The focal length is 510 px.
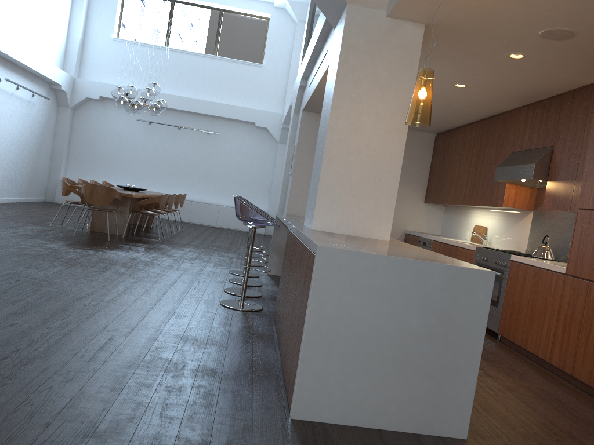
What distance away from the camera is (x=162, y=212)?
973 cm

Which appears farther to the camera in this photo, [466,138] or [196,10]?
[196,10]

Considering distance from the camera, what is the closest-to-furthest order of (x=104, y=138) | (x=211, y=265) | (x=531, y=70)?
1. (x=531, y=70)
2. (x=211, y=265)
3. (x=104, y=138)

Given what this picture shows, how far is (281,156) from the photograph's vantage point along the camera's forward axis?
14144mm

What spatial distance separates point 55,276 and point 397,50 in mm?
3635

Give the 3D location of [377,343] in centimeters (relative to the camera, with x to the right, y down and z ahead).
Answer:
(40, 60, 252)

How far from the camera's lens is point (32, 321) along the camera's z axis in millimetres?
3372

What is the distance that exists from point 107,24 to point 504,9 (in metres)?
13.0

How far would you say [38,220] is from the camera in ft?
29.8

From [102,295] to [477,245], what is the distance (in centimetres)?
416

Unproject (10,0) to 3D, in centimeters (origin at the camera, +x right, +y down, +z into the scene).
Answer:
(-580, -448, 1040)

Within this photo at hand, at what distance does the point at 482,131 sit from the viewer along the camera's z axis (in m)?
6.67

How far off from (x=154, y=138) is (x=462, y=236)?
9.40 m

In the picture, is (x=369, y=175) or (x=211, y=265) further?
(x=211, y=265)

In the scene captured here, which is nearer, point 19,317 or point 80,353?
point 80,353

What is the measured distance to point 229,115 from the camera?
13966 mm

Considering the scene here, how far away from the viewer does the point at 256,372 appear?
308 centimetres

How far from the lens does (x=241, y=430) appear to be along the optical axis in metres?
2.30

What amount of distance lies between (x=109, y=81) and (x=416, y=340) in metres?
13.5

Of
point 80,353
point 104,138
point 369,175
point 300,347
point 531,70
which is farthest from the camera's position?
point 104,138

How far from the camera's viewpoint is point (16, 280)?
4.42 meters

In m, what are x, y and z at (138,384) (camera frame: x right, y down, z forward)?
(-0.81, 0.83, 2.63)

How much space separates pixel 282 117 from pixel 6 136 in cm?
667
